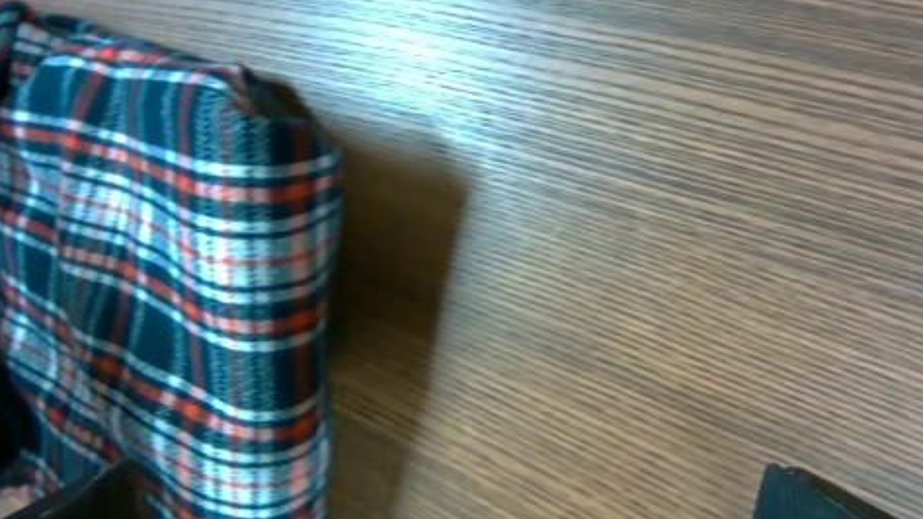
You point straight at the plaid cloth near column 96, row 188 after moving 13.2 cm to the left and 0.2 cm up.
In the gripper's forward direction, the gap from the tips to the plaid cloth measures 14.0 cm.
